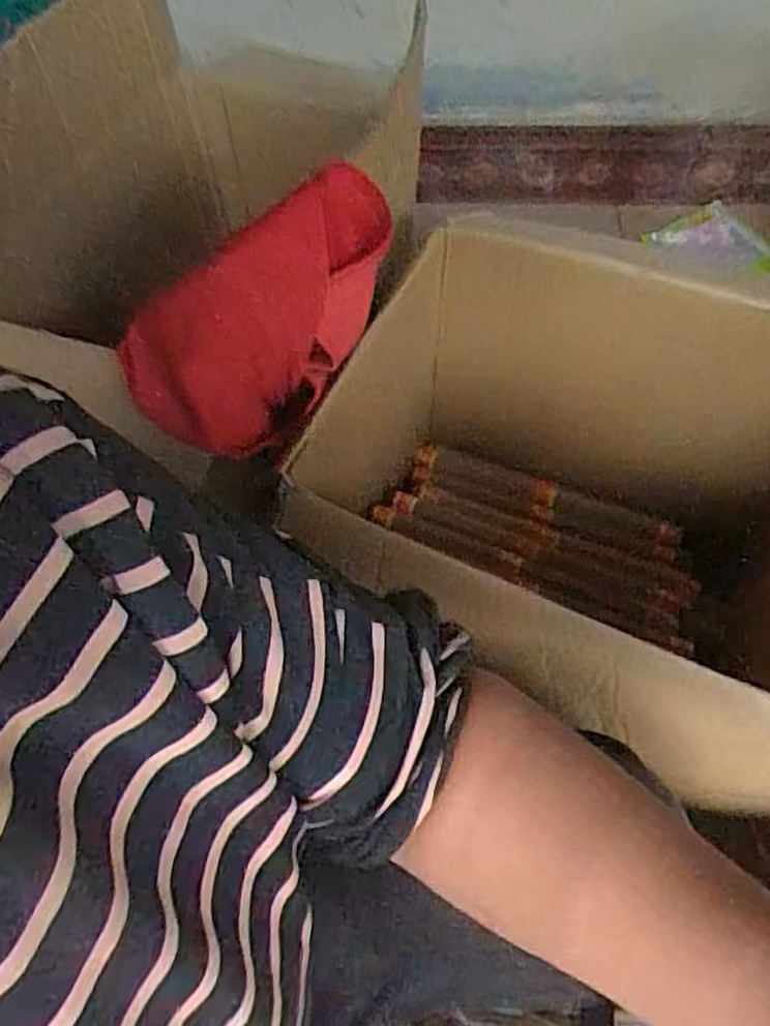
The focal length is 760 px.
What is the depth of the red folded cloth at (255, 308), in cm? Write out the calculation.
Edge pixels: (140, 410), (391, 214)
True size ≈ 24.8 cm
Size in pixels = √((391 - 140)² + (410 - 214)²) = 318 px
Depth = focal length · true size / size in pixels = 760 · 24.8 / 318 = 59.3 cm
